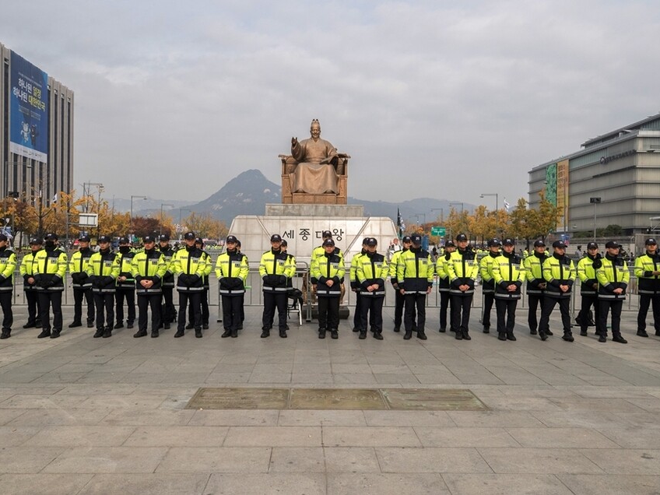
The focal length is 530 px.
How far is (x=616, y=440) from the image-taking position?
4728 millimetres

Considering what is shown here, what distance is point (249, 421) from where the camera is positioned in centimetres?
503

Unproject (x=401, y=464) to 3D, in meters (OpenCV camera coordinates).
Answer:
(0.55, 1.67, 4.12)

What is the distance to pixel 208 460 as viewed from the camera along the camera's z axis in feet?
13.5

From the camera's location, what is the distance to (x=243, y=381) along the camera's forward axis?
650cm

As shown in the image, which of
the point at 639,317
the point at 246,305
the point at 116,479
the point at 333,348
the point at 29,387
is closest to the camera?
the point at 116,479

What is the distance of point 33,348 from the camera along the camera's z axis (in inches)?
333

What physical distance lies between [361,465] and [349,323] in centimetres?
725

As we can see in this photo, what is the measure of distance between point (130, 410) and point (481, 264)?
23.2 ft

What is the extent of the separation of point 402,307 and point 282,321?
2.61 metres

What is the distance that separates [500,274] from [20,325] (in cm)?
959

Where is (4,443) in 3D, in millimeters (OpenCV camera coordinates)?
(-2742, 1648, 4398)

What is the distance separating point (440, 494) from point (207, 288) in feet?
24.3

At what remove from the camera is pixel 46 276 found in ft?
30.9

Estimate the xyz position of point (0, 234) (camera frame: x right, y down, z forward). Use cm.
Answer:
(-605, -24, 958)

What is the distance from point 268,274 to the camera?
949 centimetres

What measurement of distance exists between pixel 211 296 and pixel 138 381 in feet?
30.0

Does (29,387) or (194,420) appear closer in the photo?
(194,420)

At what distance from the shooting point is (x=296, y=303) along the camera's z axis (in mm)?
11693

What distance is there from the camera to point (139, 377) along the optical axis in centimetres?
662

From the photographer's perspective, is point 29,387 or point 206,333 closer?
point 29,387

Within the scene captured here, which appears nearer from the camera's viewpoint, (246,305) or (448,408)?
(448,408)

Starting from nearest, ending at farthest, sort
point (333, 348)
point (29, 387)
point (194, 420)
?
point (194, 420), point (29, 387), point (333, 348)
